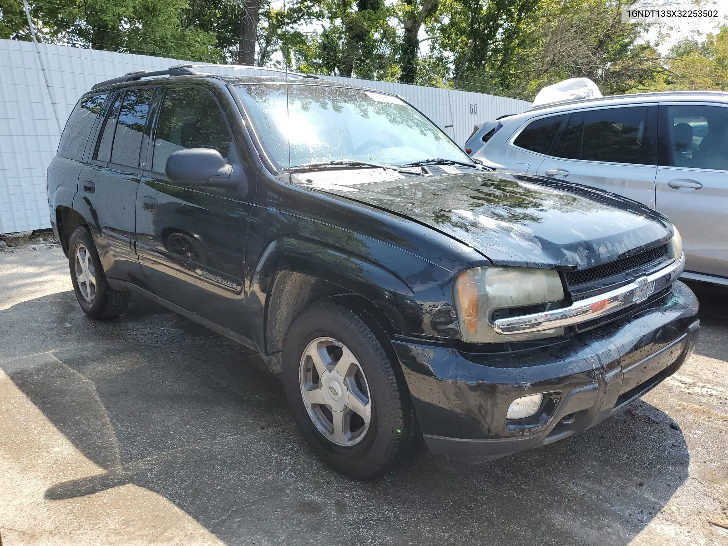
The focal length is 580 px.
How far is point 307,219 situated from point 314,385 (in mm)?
772

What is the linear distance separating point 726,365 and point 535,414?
7.89 feet

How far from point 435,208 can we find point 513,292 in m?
0.57

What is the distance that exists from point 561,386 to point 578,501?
0.67 meters

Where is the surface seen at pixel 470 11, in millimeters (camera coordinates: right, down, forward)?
(5185, -12702, 28250)

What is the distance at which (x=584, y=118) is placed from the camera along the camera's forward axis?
5199 mm

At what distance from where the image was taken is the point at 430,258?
2.18 m

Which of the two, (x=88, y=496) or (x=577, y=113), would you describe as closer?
(x=88, y=496)

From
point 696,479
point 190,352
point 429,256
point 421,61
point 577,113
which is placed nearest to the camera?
point 429,256

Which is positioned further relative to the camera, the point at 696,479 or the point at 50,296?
the point at 50,296

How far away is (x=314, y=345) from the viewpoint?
2.62m

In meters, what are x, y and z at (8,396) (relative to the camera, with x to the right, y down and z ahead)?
(-2.12, 0.74, 3.48)

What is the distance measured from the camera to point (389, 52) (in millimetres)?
23859

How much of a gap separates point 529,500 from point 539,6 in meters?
29.4

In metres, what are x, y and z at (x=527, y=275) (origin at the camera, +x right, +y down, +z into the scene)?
(0.61, 0.01, 2.18)

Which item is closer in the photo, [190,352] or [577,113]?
[190,352]

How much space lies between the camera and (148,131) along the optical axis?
12.4ft

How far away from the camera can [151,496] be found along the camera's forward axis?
250 centimetres

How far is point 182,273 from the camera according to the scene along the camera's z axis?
3363 mm

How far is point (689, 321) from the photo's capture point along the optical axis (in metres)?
2.73

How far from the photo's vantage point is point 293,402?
9.22 ft

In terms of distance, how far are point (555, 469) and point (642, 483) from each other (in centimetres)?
36

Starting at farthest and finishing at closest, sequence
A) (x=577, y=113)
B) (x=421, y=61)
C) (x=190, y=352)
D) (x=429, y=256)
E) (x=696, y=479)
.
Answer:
1. (x=421, y=61)
2. (x=577, y=113)
3. (x=190, y=352)
4. (x=696, y=479)
5. (x=429, y=256)
